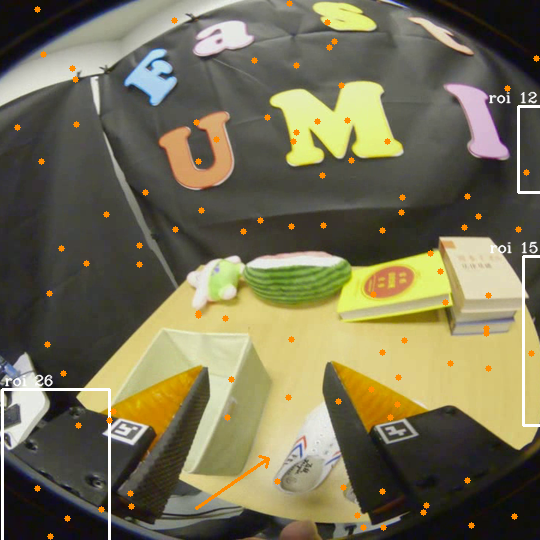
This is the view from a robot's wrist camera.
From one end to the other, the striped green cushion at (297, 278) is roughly 28.3 centimetres.
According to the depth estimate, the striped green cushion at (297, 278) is 59.3 centimetres from the camera.
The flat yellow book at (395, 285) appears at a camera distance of 51.1 centimetres.
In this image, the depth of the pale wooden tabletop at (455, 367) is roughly 35.5 centimetres.
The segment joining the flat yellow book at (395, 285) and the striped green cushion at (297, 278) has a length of 23.5 centimetres.
